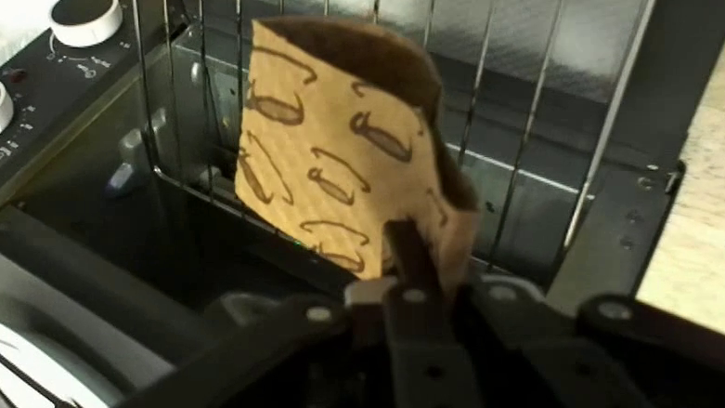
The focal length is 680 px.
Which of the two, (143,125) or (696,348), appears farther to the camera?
(143,125)

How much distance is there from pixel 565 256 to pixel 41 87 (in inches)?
11.59

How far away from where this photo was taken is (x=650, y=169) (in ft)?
1.040

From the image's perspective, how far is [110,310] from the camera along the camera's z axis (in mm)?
288

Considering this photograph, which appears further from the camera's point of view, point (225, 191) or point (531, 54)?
point (225, 191)

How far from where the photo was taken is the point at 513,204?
13.73 inches

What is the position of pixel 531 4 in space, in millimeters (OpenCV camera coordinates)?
(74, -88, 307)

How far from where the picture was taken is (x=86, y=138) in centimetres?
37.1

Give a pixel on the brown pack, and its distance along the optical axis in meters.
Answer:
(330, 156), 0.178 meters

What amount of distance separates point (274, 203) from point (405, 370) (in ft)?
0.361

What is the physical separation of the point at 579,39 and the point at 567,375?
236 mm

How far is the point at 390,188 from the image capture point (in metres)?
0.167

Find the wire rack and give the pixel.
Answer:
(634, 38)

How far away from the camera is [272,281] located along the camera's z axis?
0.510 metres

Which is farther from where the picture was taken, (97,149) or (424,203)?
(97,149)

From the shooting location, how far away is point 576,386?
98mm

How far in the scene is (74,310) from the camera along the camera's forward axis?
29.6 centimetres

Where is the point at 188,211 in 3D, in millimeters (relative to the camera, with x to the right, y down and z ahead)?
(-121, 5, 464)

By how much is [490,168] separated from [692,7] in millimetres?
122
